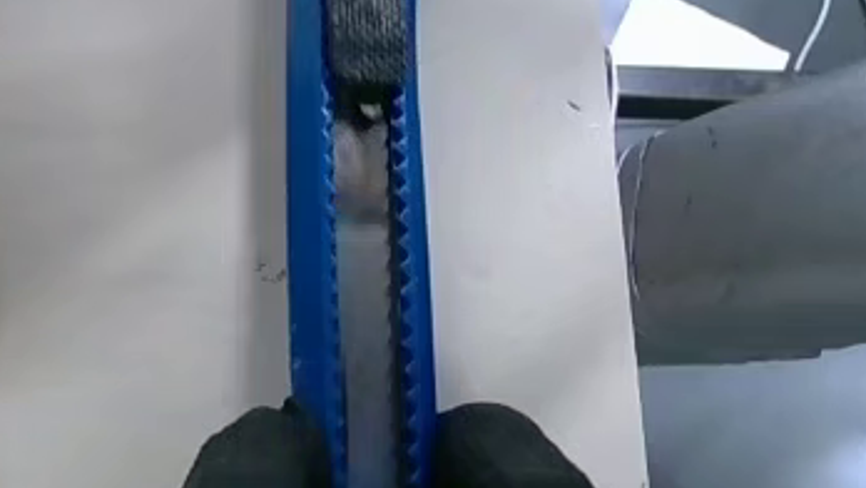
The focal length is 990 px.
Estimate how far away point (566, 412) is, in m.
0.11
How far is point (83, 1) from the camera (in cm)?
12.9
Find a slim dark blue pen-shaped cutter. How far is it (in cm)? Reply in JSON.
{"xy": [359, 235], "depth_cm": 11.3}
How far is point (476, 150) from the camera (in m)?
0.12
